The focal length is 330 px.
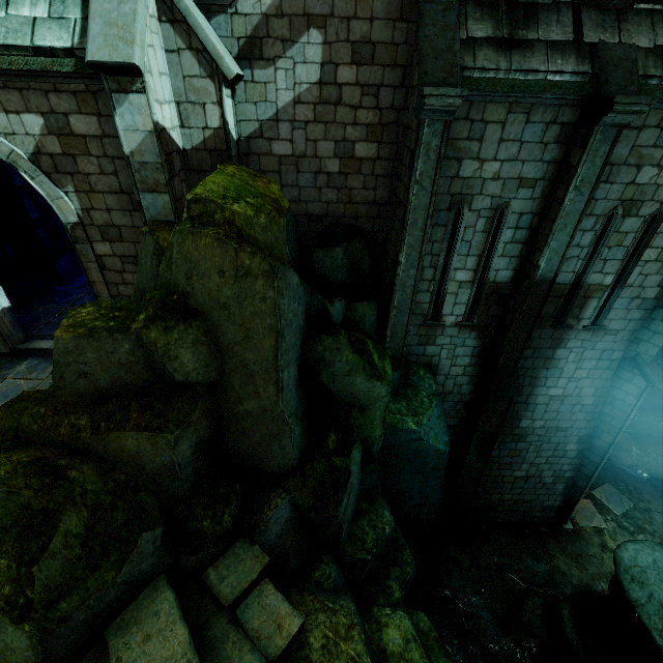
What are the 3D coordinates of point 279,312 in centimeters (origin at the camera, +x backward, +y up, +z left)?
(-495, 29, 78)

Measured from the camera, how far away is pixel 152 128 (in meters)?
5.73

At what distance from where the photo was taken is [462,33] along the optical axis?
5.70m

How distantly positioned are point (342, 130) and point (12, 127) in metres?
6.16

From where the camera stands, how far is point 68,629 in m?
3.67

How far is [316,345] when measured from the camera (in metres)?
6.05

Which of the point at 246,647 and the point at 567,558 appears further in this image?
the point at 567,558

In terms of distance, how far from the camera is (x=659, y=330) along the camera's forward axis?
871 cm

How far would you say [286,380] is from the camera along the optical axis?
5.30 meters

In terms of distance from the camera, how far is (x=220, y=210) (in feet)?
17.3

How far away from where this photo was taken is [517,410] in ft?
34.2

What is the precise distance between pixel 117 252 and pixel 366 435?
21.9 ft

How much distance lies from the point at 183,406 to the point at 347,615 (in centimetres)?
412

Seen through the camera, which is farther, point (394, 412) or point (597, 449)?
point (597, 449)

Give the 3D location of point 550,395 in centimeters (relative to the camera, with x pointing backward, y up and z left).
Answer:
(-1015, -195, -671)

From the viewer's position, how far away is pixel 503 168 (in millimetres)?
6742

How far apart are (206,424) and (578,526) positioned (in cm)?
1535

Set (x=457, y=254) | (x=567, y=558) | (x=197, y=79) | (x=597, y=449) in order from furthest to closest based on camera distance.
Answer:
1. (x=567, y=558)
2. (x=597, y=449)
3. (x=457, y=254)
4. (x=197, y=79)

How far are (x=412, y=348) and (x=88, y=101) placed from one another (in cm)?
868

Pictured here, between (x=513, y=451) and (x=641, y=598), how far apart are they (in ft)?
14.9

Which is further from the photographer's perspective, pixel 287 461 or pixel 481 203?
pixel 481 203

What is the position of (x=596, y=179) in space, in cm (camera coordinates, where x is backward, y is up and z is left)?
(-635, 291, -507)

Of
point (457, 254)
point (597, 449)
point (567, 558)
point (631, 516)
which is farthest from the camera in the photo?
point (631, 516)
